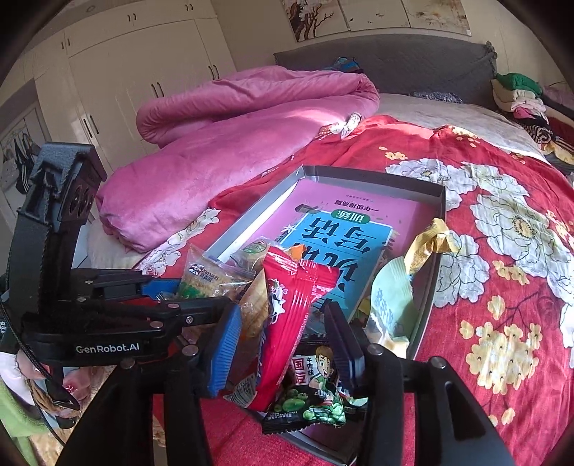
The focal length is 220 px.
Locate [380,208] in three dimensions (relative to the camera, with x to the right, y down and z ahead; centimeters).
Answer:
(12.1, -5.4, 25.6)

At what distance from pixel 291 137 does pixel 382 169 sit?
8.87 inches

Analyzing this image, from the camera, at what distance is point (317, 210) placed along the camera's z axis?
0.29 meters

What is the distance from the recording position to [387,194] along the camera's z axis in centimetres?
26.7

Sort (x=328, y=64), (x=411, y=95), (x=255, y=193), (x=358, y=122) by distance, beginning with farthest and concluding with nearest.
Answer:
(x=328, y=64), (x=411, y=95), (x=358, y=122), (x=255, y=193)

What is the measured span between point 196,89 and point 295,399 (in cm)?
85.6

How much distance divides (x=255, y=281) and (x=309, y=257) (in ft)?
0.29

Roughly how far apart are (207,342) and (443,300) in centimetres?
18.6

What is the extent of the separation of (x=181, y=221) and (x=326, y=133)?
0.39 meters

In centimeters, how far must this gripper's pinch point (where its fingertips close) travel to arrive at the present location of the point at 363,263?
11.2

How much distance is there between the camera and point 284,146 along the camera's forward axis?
1.445ft

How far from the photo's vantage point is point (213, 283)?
16.3 centimetres

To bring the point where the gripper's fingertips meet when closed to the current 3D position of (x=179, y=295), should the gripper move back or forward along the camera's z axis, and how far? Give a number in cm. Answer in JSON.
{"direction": "forward", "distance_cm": 3.4}

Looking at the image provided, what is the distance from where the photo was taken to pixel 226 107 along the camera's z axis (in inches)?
23.91

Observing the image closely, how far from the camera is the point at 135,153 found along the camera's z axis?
62.72 inches

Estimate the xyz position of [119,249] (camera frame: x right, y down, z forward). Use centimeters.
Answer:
(-39.4, -0.4, 41.7)

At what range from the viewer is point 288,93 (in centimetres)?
61.4

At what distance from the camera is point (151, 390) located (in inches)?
2.36

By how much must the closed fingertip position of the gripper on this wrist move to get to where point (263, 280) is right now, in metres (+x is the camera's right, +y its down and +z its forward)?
(-0.016, -0.015, 0.029)

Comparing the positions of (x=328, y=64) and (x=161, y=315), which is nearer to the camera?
(x=161, y=315)

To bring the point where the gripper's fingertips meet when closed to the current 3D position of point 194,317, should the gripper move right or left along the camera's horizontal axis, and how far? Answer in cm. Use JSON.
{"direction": "left", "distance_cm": 5.7}

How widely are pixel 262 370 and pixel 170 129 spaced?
863 mm

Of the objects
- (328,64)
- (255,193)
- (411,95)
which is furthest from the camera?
(328,64)

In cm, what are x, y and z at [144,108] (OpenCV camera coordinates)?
(-50.9, -51.9, 55.1)

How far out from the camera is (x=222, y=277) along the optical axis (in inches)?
6.58

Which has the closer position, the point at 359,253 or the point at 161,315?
the point at 161,315

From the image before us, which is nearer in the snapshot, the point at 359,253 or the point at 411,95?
the point at 359,253
